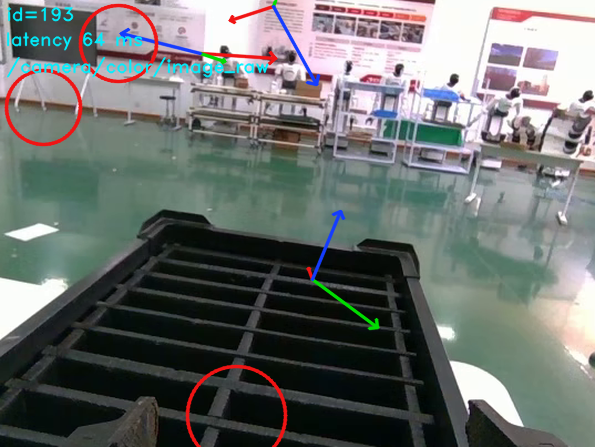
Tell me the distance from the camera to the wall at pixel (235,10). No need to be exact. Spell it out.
Twenty feet.
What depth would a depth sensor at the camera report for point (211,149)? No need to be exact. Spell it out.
Eighteen feet.
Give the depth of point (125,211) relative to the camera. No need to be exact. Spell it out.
Ten feet.
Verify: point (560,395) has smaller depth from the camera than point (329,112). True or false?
True.
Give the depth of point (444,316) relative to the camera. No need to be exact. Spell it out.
Eight feet.
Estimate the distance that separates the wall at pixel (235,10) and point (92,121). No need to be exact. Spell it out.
Nine feet.
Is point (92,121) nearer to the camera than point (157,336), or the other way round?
Point (157,336).
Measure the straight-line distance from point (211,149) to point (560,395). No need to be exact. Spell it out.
Fifteen feet.
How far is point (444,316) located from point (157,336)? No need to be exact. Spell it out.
Seven feet.
